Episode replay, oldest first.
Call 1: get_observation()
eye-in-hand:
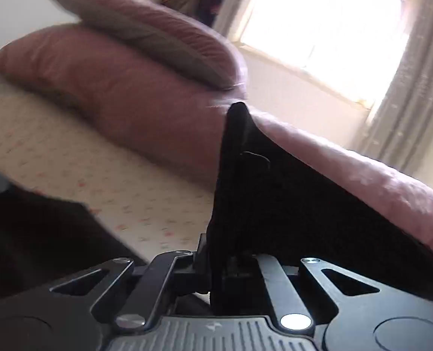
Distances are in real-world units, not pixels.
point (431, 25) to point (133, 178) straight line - 2.73 m
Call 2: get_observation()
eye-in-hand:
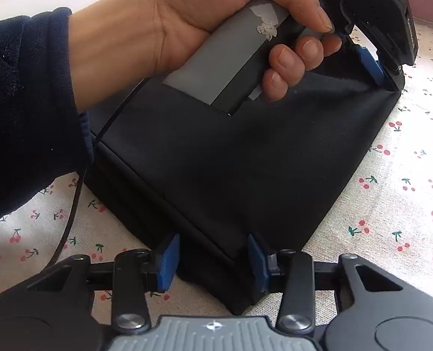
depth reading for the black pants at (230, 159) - 0.18 m
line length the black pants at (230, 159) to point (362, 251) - 0.10 m
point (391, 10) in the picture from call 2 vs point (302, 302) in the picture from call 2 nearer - point (302, 302) in the picture from call 2
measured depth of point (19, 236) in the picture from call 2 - 0.20 m
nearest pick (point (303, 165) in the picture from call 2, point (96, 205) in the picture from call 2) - point (303, 165) in the picture from call 2
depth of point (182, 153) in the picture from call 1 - 0.56 m
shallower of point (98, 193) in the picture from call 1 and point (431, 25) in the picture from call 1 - point (98, 193) in the picture from call 1
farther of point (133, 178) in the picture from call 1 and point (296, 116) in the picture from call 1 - point (296, 116) in the picture from call 1
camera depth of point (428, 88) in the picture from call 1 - 1.87 m
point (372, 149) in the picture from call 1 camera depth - 2.19 m
